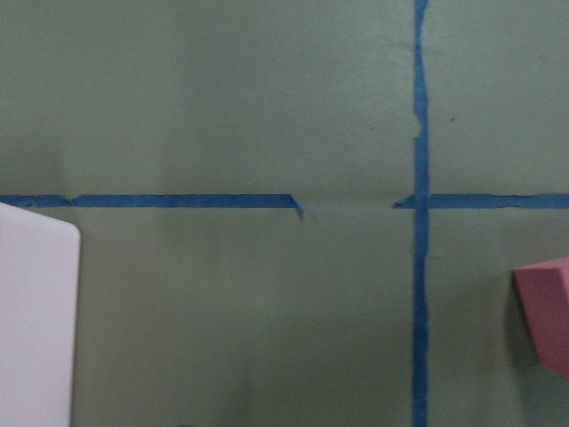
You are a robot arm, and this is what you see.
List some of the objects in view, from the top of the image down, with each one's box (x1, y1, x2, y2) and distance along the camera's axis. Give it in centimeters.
blue tape: [412, 0, 429, 427], 28.7 cm
blue tape: [0, 194, 305, 214], 30.8 cm
blue tape: [394, 194, 569, 209], 28.4 cm

